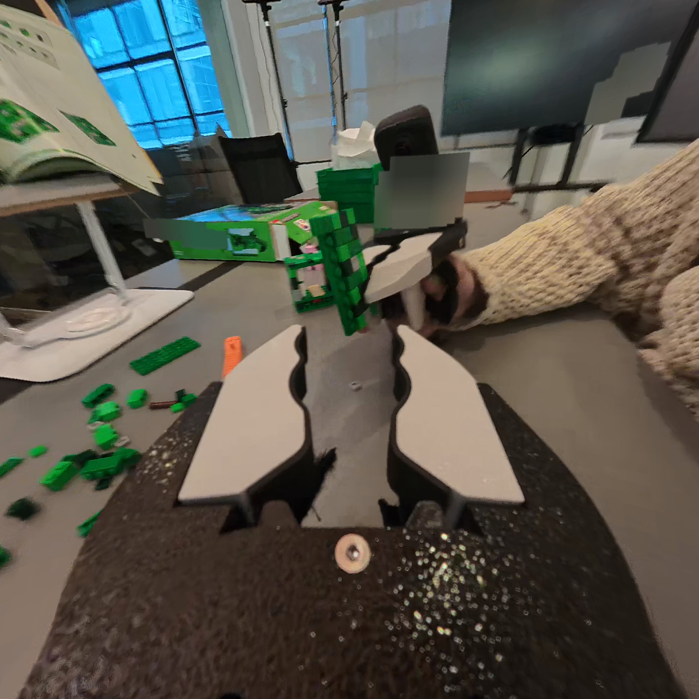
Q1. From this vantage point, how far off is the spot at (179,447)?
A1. roughly 2.8 in

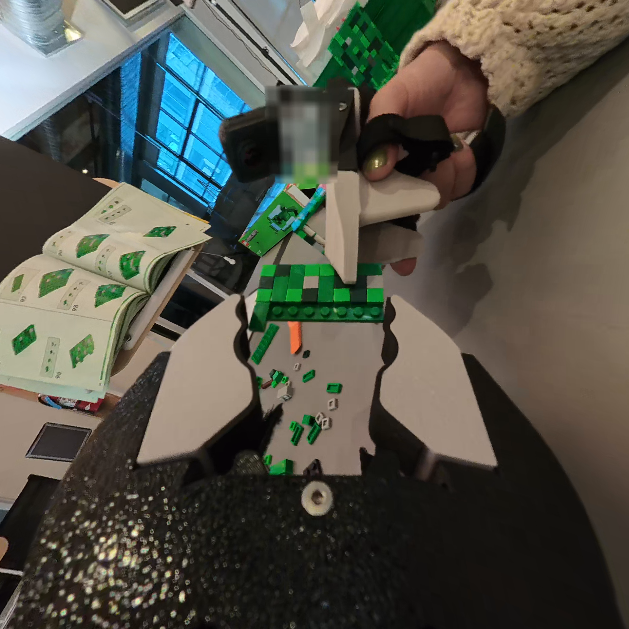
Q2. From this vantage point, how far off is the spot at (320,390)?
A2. roughly 9.5 in

